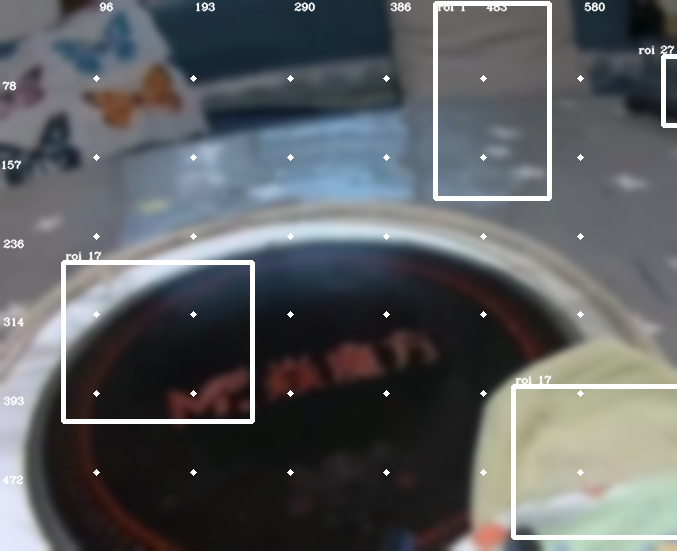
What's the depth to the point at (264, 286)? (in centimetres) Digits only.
31.3
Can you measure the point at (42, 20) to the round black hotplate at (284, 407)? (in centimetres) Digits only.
191.5
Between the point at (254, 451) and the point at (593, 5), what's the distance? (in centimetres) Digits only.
210.8
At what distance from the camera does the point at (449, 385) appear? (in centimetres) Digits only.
23.9
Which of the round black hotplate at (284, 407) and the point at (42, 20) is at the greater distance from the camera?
point at (42, 20)
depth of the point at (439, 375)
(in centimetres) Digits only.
24.5
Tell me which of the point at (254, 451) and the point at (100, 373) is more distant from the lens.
point at (100, 373)
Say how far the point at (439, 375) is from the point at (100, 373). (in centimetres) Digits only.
14.7
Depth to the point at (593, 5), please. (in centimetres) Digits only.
188.0
